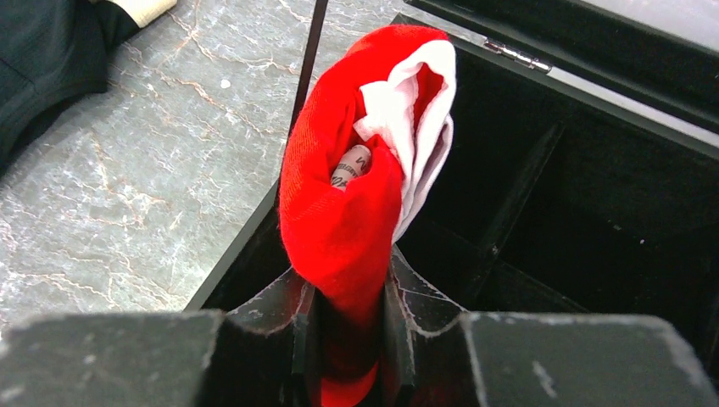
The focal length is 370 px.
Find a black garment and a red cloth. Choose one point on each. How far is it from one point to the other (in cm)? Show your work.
Black garment: at (61, 34), depth ≈ 22.8 cm
Red cloth: at (337, 224), depth ≈ 8.7 cm
Difference in the image plane ≈ 21.3 cm
Depth difference = 22.8 - 8.7 = 14.1 cm
Total distance = √(difference in the image plane² + depth difference²) = √(21.3² + 14.1²) = 25.5 cm
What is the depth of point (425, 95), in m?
0.113
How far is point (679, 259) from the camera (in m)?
0.174
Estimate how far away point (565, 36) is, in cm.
15.3
